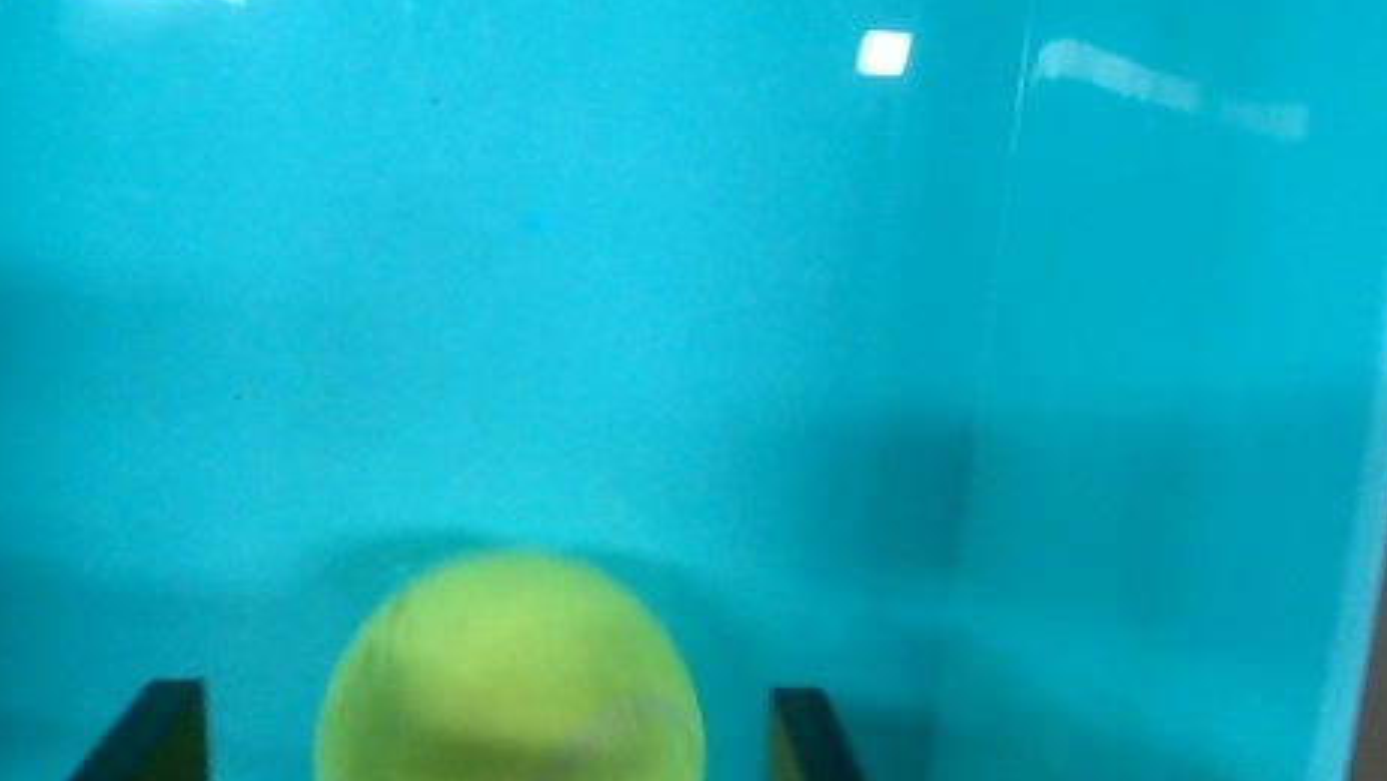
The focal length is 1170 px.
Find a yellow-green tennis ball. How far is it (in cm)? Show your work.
Pixel: (508, 731)
Opposite edges: (316, 759), (704, 759)
Apparent size = 704 - 316 = 388 px
Physical size ≈ 6.9 cm
Distance from the camera = focal length · physical size / apparent size = 1170 · 6.9 / 388 = 20.8 cm
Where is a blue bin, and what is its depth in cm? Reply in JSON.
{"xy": [767, 100], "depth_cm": 22.1}
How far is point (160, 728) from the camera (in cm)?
13.9
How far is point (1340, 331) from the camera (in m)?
0.136
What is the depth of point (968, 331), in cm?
22.4
